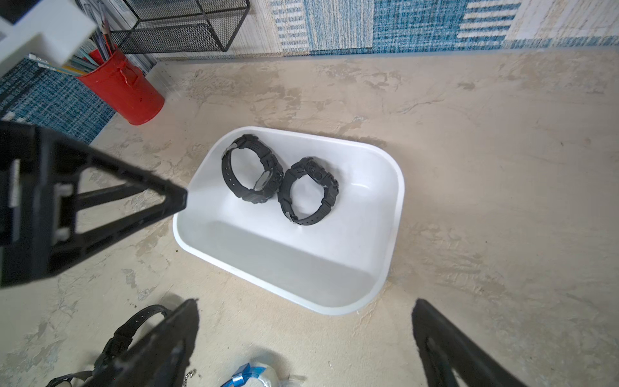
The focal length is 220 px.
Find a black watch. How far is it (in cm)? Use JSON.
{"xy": [256, 195], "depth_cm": 27.3}
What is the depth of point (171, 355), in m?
0.08
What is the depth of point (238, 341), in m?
0.24
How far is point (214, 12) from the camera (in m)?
0.46
